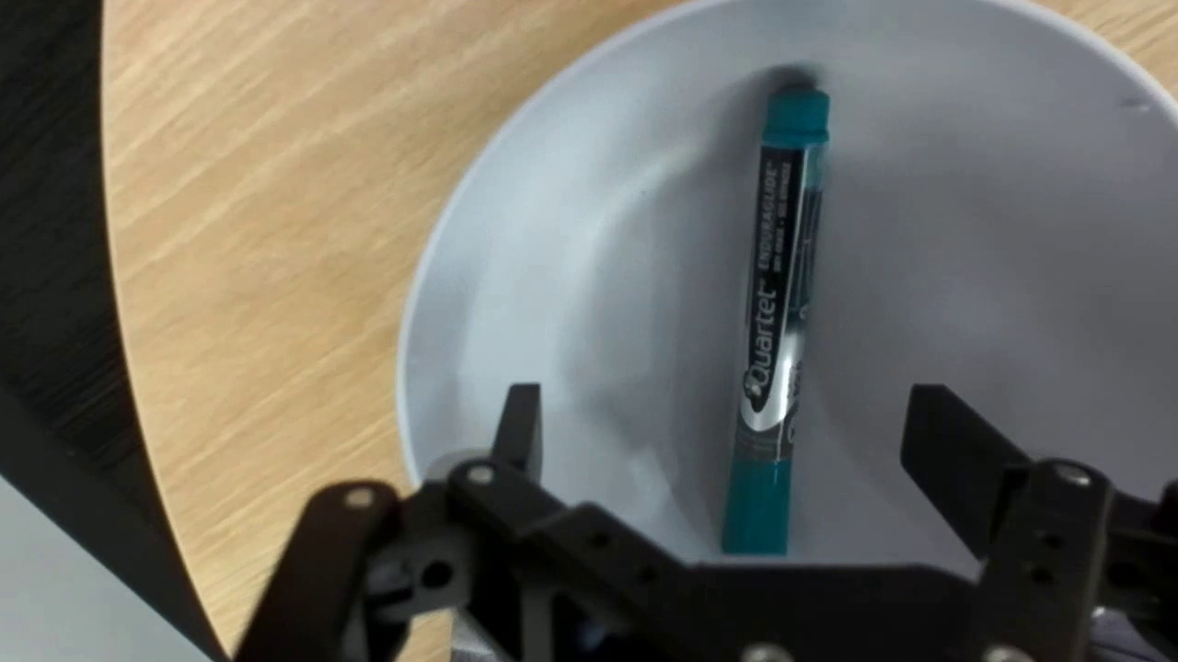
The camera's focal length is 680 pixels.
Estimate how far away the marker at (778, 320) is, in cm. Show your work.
Physical size ≈ 1.5 cm
Edges: (748, 317), (804, 323)
Size in pixels = √((804 − 748)² + (323 − 317)²) = 56 px
Distance = focal length × physical size / size in pixels = 680 × 1.5 / 56 = 18.2 cm
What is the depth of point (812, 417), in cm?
20.5
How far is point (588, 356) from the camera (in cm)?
19.6
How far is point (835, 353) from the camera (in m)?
0.198
